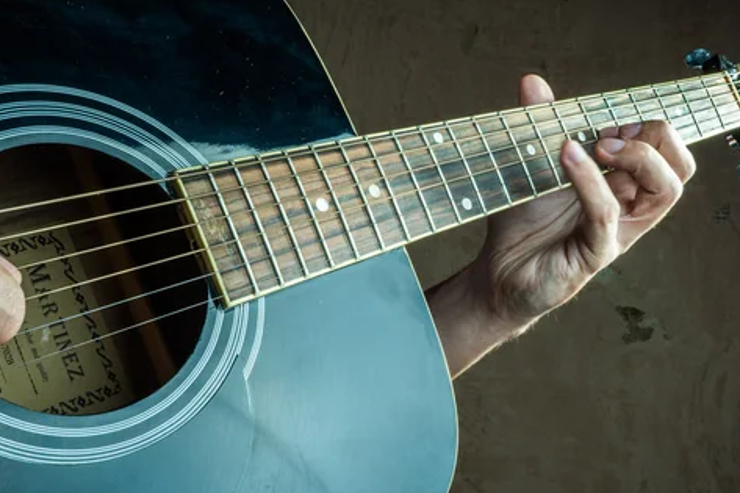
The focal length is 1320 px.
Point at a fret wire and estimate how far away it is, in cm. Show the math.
Pixel: (233, 235)
Opposite edges: (211, 174), (255, 291)
Span in pixels = sqrt((255 - 211)**2 + (291 - 174)**2) = 125 px
Real span ~ 5.5 cm
Distance from the camera = focal length * real span / span in pixels = 1320 * 5.5 / 125 = 58.1 cm
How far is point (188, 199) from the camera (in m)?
0.58
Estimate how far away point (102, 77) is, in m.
0.58
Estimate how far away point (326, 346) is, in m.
0.63
